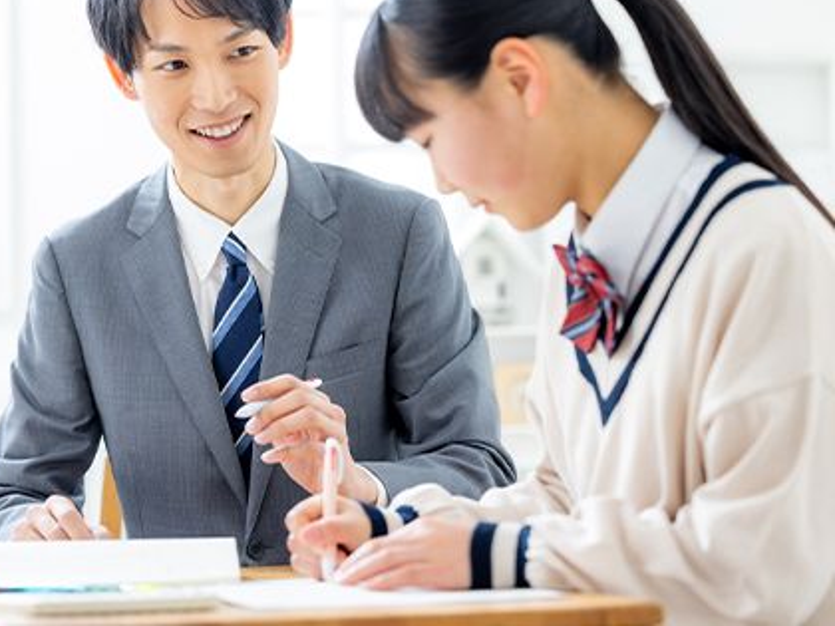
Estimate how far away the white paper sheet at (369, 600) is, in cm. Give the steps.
Edge pixels: (216, 594), (562, 594)
Actual size ≈ 20.9 cm
Apparent size = 562 − 216 = 346 px
Focal length ≈ 2830 px
Depth = focal length × actual size / apparent size = 2830 × 20.9 / 346 = 170.9 cm
